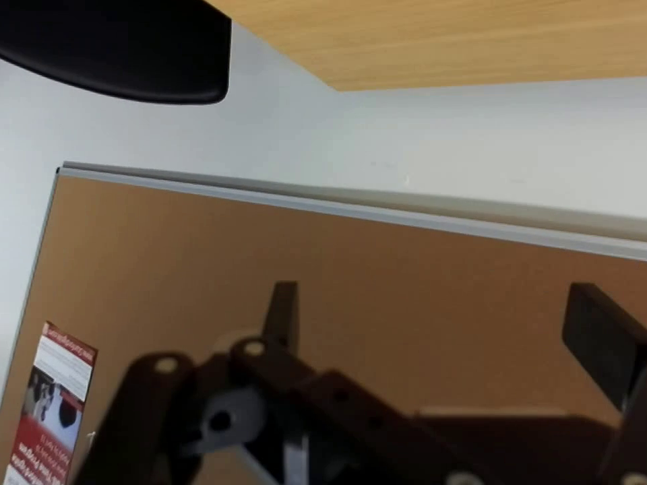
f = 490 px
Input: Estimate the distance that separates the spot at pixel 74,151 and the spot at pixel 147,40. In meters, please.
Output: ~0.748 meters
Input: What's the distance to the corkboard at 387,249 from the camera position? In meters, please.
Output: ~0.735 meters
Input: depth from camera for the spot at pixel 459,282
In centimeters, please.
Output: ~65.6 centimeters
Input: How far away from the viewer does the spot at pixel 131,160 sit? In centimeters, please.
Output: ~123.7 centimeters
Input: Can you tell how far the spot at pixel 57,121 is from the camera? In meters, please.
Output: ~1.534 meters
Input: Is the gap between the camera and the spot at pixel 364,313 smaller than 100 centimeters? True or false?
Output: True
